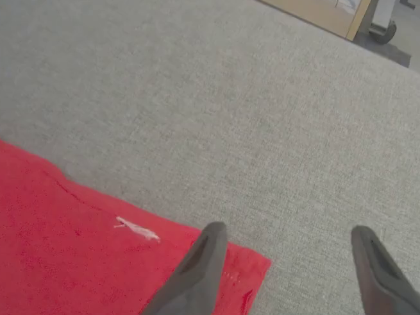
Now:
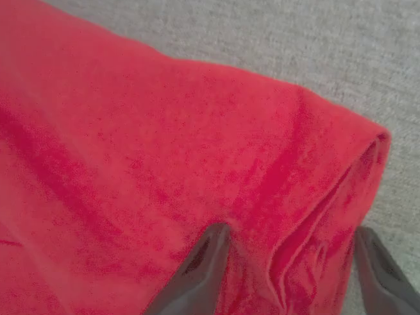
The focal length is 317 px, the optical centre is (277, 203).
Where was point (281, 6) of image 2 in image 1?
out of view
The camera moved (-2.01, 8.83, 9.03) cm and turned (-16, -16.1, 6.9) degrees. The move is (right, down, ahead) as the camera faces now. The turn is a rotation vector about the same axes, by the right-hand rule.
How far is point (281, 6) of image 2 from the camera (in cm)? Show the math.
Same point in image 1: out of view, so can't triangulate
Depth by eye ≈ 10.0 cm
